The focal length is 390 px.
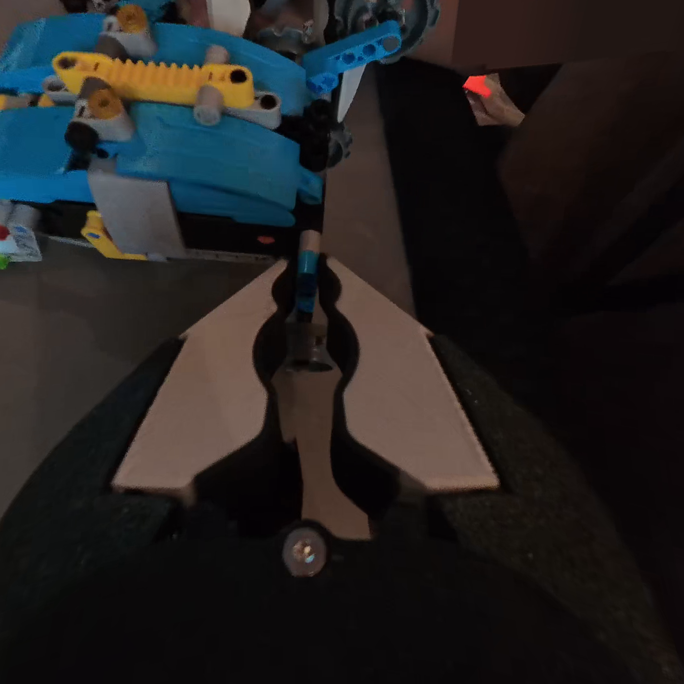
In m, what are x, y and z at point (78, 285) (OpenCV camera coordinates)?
(-0.122, -0.027, 0.169)

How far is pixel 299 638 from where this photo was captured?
0.158 feet

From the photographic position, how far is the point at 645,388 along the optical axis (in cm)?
25.5

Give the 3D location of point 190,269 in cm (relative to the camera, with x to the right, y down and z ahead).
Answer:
(-8.0, -3.9, 19.6)

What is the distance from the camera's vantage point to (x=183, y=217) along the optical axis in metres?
0.120

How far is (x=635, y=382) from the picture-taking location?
260mm

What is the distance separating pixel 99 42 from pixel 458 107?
0.349 m

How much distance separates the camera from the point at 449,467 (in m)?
0.071

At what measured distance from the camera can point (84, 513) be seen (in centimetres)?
6.0

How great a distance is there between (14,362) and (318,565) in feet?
0.514

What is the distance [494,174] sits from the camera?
33.1 cm

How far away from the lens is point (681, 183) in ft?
0.770

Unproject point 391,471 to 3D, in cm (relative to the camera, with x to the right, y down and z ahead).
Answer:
(0.8, 2.1, 7.0)

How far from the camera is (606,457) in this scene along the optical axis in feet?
0.754
